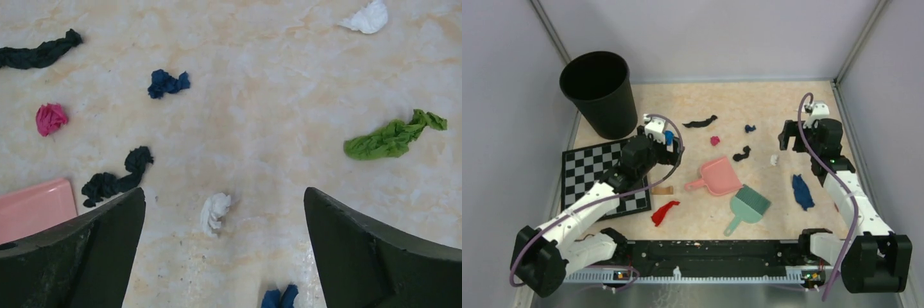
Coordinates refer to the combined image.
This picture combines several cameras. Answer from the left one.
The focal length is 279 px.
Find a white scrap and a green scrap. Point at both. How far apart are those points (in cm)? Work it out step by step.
White scrap: pixel (215, 212), depth ≈ 28.6 cm
Green scrap: pixel (393, 138), depth ≈ 29.1 cm
Offset across the image ≈ 20.2 cm
Depth offset = 29.1 − 28.6 = 0.5 cm
Distance = √(offset across the image² + depth offset²) = √(20.2² + 0.5²) = 20.2 cm
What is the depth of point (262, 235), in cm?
29.4
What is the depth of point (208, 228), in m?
0.28
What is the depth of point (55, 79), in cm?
36.4
